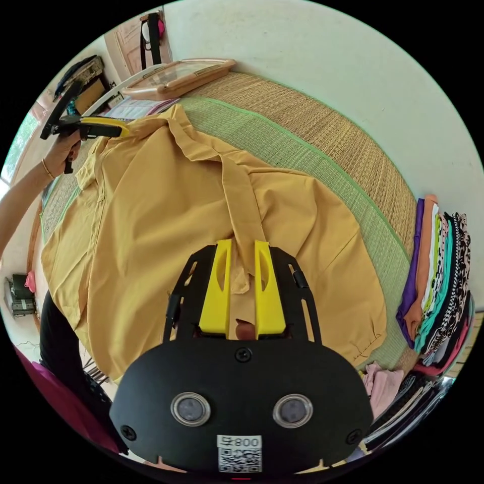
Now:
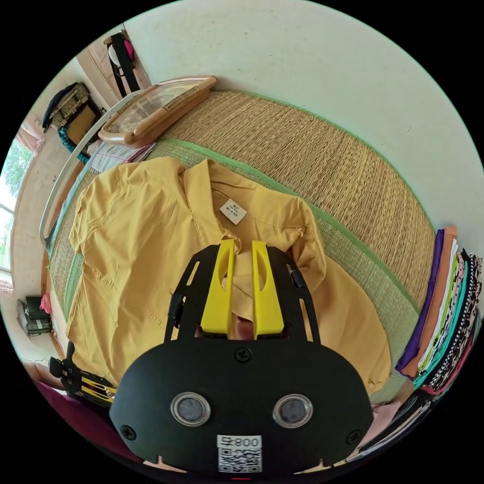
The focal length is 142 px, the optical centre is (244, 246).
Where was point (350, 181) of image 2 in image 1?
[334, 136]
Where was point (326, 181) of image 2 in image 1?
[315, 132]
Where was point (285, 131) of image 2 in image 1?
[286, 101]
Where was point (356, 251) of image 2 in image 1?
[341, 178]
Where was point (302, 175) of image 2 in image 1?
[297, 126]
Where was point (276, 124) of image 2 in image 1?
[279, 97]
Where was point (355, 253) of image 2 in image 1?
[340, 179]
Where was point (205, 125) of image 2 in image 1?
[224, 91]
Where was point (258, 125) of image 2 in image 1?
[266, 96]
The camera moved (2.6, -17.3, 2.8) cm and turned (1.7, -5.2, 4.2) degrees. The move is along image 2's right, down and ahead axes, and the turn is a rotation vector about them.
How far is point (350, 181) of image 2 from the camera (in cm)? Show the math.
In image 1: (334, 136)
Lens distortion: too large to triangulate
Depth ≈ 23.0 cm
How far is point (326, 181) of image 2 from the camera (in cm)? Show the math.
In image 1: (315, 132)
Lens distortion: too large to triangulate
Depth ≈ 23.4 cm
